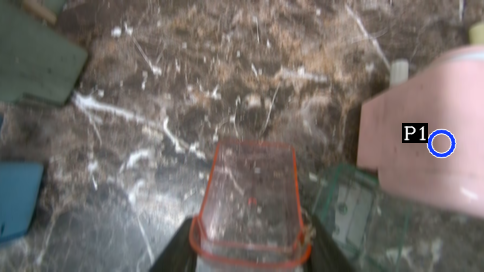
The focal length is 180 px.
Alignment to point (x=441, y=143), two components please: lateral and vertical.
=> right 0.08 m, then up 0.05 m
